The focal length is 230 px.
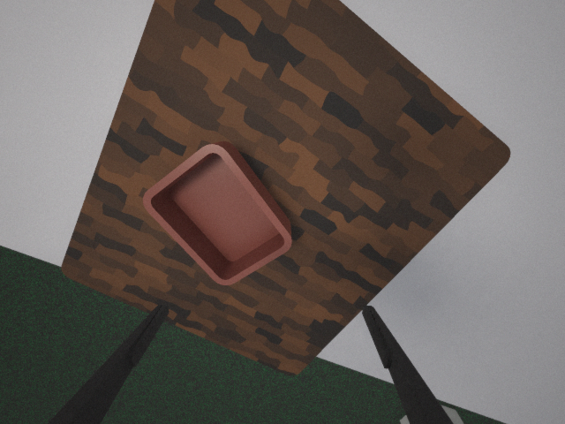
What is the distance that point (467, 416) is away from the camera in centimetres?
172.6

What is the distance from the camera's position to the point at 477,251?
0.29 metres

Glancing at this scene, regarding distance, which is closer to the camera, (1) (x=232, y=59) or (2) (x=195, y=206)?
(1) (x=232, y=59)

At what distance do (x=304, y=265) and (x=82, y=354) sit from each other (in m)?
2.00

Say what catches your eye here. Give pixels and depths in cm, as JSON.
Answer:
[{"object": "tray", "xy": [220, 214], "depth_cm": 26.6}]

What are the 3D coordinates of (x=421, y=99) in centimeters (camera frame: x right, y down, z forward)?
(13.7, -11.1, 22.5)

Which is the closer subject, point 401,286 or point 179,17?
point 179,17

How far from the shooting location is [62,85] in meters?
0.22

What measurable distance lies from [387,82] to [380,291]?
9.92 inches

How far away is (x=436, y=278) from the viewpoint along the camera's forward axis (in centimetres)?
30.4

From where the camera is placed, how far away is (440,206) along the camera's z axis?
265mm

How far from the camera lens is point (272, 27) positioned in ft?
0.67

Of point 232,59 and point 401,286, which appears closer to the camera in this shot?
point 232,59

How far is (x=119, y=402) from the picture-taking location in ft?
5.51

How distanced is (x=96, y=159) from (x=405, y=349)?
48.6 centimetres

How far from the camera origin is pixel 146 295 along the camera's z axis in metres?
0.31

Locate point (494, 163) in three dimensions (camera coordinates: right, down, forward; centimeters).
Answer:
(23.0, -5.2, 24.7)

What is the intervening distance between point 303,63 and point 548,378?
1.991 ft
